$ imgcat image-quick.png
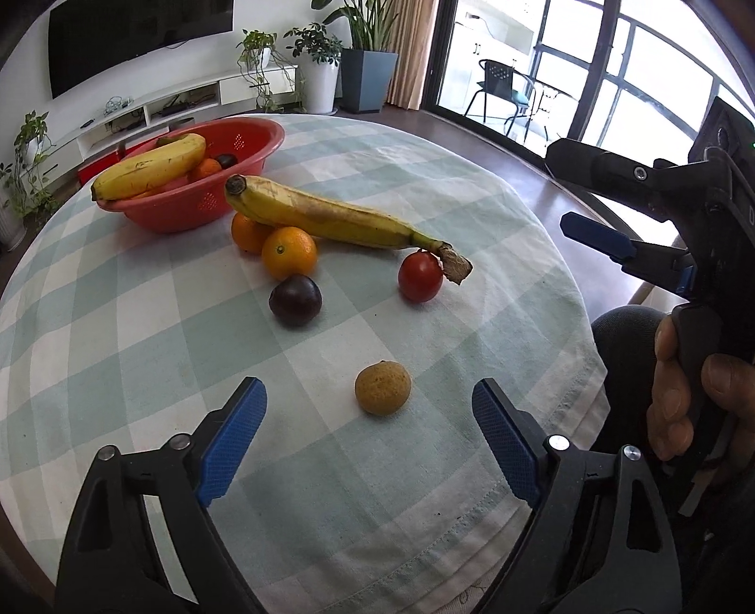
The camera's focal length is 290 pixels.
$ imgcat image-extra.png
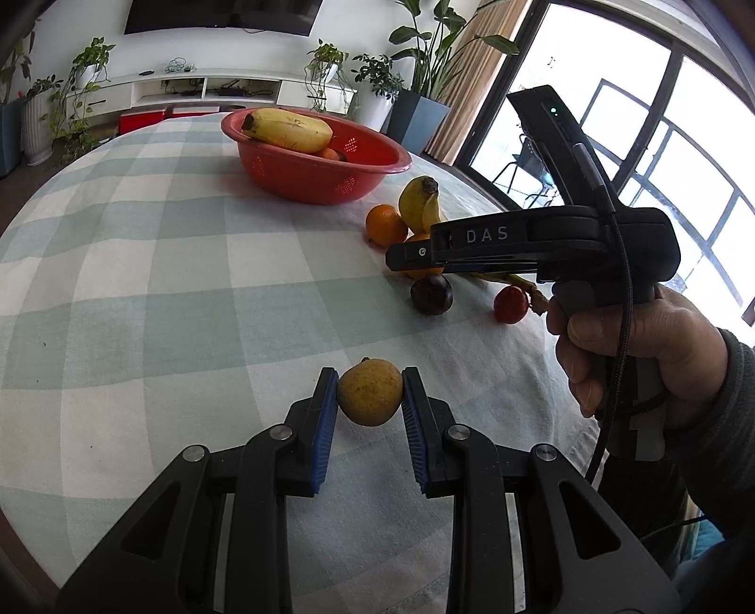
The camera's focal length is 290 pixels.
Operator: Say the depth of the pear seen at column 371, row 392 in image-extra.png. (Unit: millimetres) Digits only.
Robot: 107
